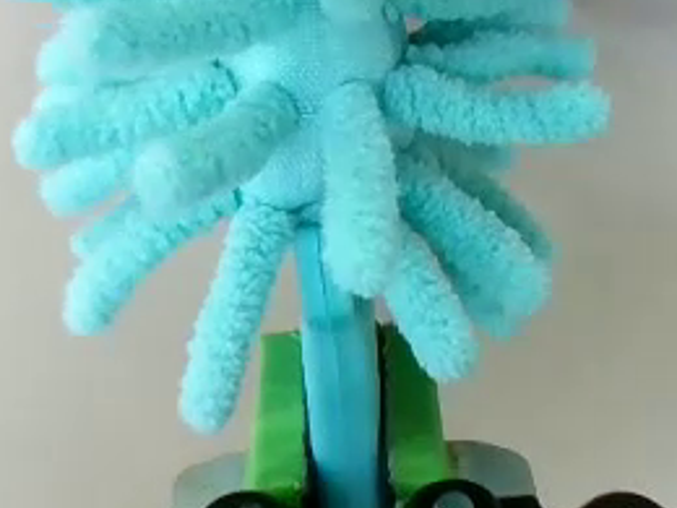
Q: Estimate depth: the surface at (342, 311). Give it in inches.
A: approximately 4.6 inches
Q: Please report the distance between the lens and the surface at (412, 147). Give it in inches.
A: approximately 4.5 inches
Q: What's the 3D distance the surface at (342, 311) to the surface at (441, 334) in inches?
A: approximately 0.5 inches
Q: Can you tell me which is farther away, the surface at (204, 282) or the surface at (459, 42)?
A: the surface at (204, 282)
